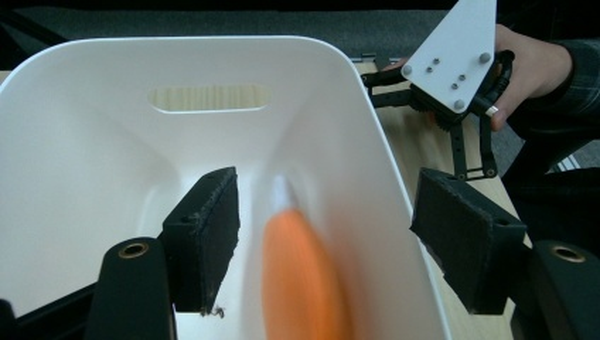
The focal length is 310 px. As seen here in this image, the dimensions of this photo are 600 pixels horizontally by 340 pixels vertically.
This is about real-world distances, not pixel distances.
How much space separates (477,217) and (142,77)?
199mm

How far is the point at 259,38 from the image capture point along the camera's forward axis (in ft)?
0.60

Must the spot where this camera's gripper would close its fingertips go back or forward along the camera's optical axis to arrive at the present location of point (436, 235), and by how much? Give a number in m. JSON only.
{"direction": "back", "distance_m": 0.024}

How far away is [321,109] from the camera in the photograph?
0.721 feet

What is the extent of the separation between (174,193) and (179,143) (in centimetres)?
5.2

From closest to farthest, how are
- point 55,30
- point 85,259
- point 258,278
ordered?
point 85,259, point 258,278, point 55,30

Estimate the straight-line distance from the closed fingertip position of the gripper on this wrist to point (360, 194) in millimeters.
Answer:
82

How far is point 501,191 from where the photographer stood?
311mm

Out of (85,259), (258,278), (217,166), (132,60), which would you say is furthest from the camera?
(217,166)

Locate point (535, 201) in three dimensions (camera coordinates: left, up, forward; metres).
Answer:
(-0.339, -0.046, 0.434)

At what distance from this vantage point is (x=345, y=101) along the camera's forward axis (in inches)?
7.40

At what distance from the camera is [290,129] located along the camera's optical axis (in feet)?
0.83

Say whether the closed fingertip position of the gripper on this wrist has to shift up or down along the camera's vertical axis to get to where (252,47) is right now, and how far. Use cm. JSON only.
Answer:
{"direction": "up", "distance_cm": 8.1}

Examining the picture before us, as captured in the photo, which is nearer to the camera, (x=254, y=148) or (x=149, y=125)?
(x=149, y=125)

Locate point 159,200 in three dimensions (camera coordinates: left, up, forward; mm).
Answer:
(125, -28, 273)

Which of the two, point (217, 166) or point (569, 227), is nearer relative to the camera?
point (217, 166)

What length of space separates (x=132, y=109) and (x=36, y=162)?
65mm

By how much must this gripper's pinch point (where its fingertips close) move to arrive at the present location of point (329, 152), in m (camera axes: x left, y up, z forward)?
(-0.012, 0.019, 0.117)

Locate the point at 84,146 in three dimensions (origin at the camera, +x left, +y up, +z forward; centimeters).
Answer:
(14.2, 1.5, 20.1)

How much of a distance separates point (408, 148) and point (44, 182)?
309 mm

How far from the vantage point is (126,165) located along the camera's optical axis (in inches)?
9.43

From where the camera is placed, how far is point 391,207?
155mm

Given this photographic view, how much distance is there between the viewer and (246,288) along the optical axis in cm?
25.1

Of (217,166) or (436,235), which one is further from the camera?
(217,166)

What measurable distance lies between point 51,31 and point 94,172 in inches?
52.16

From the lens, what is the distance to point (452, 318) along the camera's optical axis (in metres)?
0.25

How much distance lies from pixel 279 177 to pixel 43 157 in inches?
6.70
